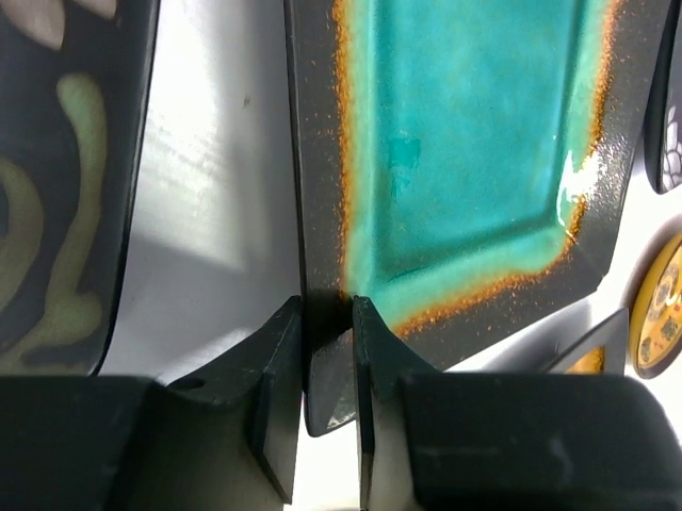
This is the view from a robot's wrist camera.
Input: Say the depth of the point at (665, 129). In centimetres, please.
Output: ~23.5 centimeters.
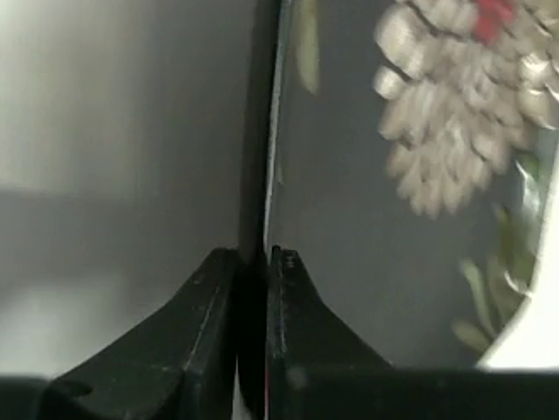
Input: Say the depth of the point at (129, 335). In centimetres, please.
Output: ~9.4 centimeters.
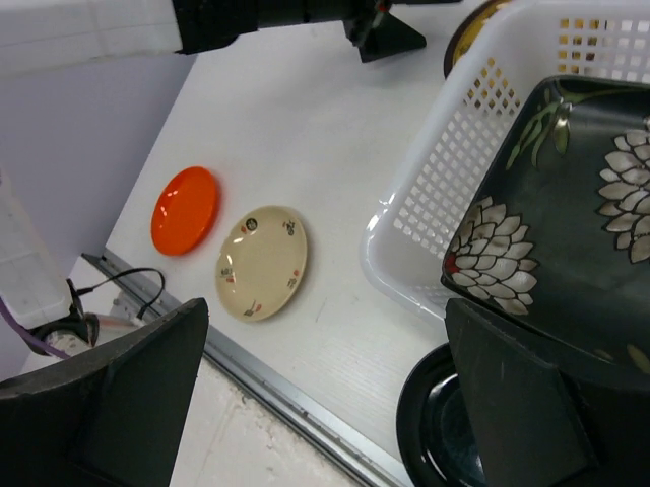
Input: Say the depth of the point at (550, 275). In centimetres, please.
Output: ~28.5 centimeters.
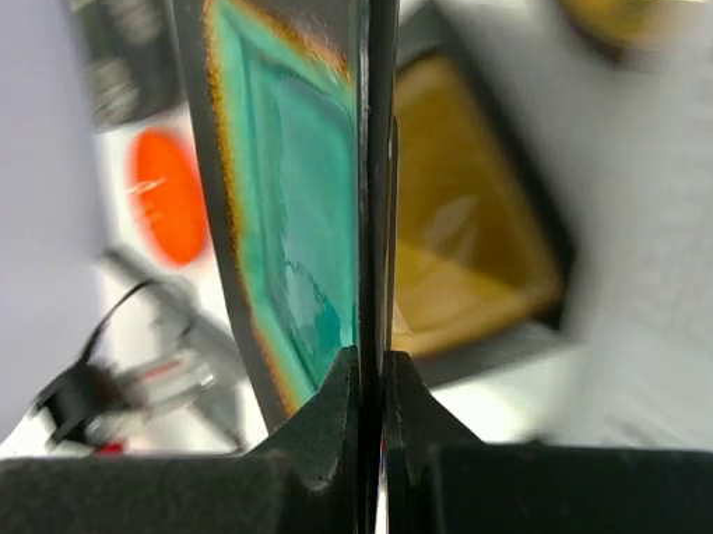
Input: Say the depth of the point at (39, 186). In centimetres, please.
Output: ~76.8 centimeters.
